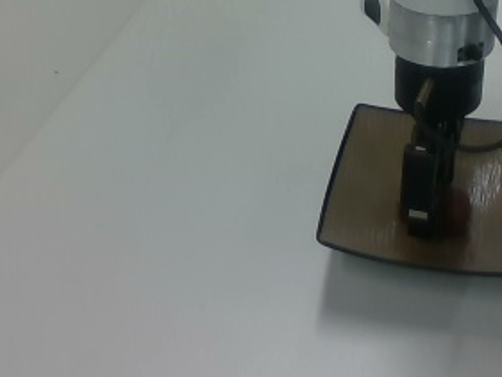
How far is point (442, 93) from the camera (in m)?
0.892
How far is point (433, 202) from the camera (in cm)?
92.7
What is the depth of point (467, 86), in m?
0.894
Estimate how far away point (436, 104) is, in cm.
89.8
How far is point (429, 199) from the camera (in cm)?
90.4
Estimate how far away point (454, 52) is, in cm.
86.5
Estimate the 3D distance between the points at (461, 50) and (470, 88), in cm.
4.5
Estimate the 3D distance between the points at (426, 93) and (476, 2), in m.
0.092
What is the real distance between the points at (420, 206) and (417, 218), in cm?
3.1
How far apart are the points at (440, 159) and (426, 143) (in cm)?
3.7
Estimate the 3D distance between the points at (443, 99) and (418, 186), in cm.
7.6
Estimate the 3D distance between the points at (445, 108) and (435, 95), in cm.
1.5
